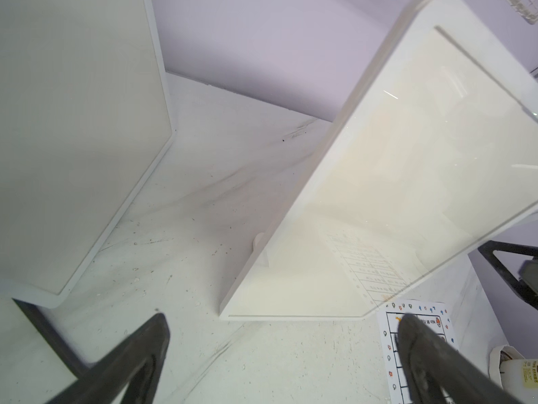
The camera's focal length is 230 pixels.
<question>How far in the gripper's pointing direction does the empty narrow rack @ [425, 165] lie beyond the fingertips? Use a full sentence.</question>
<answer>The approach depth from the fingertips to the empty narrow rack is about 0.084 metres.</answer>
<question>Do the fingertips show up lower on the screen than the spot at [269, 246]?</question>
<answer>Yes.</answer>
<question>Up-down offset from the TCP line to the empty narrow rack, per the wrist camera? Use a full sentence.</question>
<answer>From the hand camera's perspective, the empty narrow rack is offset from the gripper centerline by 0.036 metres up.</answer>
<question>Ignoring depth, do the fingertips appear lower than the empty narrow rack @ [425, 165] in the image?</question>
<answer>Yes.</answer>
